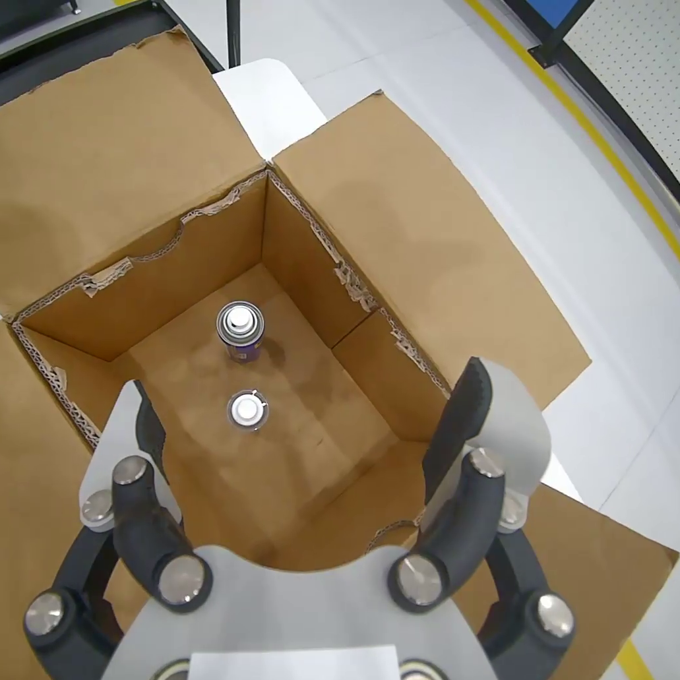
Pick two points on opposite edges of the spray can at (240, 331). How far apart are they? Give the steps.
Actual size ≈ 4.2 cm
Edge pixels: (217, 331), (263, 331)
Size in pixels = 263 - 217 = 46 px
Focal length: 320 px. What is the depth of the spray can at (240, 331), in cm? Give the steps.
Distance = focal length × actual size / size in pixels = 320 × 4.2 / 46 = 29.2 cm
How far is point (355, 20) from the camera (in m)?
1.343
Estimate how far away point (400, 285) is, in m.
0.258
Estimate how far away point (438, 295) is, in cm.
25.8
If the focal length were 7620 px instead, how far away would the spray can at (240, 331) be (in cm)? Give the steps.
Distance = focal length × actual size / size in pixels = 7620 × 4.2 / 46 = 695.7 cm
